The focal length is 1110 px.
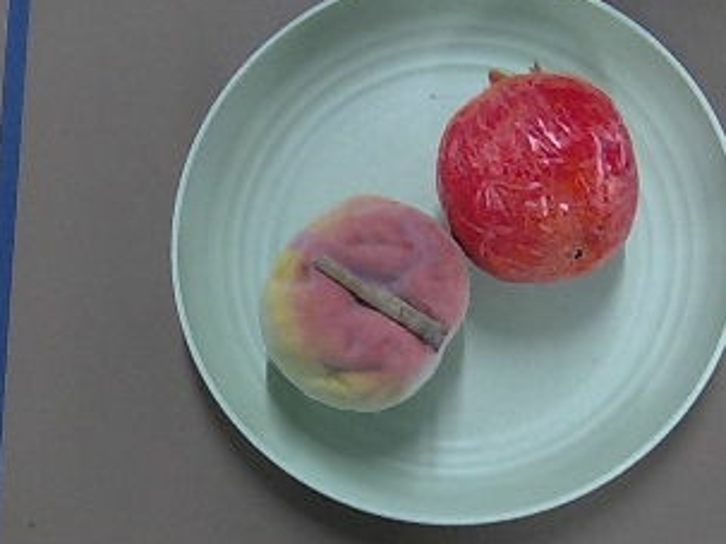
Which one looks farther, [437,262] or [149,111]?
[149,111]

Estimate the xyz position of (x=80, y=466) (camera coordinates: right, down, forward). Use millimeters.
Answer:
(-122, 84, 473)

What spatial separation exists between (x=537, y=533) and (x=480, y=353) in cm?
7.8

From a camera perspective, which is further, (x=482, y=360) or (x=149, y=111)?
(x=149, y=111)

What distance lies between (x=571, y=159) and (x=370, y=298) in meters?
0.087

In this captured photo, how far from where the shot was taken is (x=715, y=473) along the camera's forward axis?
1.460 feet

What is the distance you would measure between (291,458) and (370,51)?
0.176 metres

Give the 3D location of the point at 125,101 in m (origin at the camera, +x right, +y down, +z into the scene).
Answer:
(-0.106, -0.075, 0.502)

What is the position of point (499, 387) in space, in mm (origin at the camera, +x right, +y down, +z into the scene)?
(57, 48, 455)

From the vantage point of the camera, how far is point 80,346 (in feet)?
1.585

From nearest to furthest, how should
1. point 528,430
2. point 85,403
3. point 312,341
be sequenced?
point 312,341 → point 528,430 → point 85,403

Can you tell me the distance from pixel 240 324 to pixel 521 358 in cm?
11.8

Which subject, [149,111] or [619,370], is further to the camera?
[149,111]

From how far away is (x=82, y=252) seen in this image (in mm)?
491

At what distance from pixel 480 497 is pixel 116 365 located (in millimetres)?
168

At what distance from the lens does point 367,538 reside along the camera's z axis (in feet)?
1.492

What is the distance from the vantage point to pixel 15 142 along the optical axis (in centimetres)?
50.4

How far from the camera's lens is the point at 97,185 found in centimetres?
49.6

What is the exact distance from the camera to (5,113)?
50.7cm

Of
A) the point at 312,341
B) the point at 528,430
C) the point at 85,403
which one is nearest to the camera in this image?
the point at 312,341

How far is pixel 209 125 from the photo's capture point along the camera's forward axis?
0.463 meters

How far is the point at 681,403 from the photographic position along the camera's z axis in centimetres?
42.2
